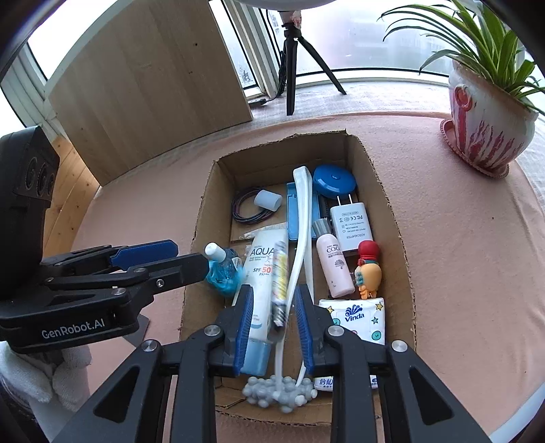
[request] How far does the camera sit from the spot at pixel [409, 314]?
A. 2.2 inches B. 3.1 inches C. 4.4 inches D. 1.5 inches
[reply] C
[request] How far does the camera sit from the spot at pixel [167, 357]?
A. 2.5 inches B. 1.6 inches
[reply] A
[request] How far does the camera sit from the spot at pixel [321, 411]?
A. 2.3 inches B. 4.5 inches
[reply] B
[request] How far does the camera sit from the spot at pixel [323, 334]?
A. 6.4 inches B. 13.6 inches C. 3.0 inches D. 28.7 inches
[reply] C
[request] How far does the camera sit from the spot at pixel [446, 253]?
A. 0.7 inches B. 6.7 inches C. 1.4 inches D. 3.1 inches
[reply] B
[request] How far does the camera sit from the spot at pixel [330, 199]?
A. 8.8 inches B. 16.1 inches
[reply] A
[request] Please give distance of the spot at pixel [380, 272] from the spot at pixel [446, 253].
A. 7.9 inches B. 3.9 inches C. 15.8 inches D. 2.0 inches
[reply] B
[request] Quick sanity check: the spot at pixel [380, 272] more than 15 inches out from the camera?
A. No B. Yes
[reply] A
